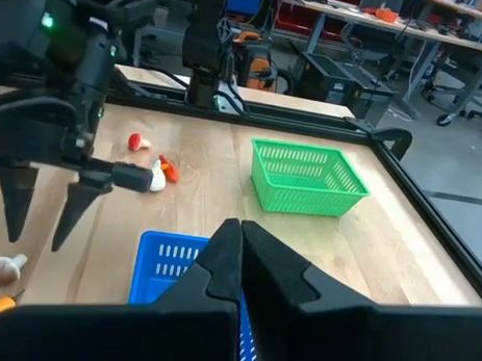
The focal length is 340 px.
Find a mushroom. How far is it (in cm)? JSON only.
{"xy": [5, 266], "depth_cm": 31.0}
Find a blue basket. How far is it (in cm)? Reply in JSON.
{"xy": [168, 252], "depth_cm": 33.8}
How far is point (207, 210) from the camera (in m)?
0.452
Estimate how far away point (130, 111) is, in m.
0.609
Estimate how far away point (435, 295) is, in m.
0.419
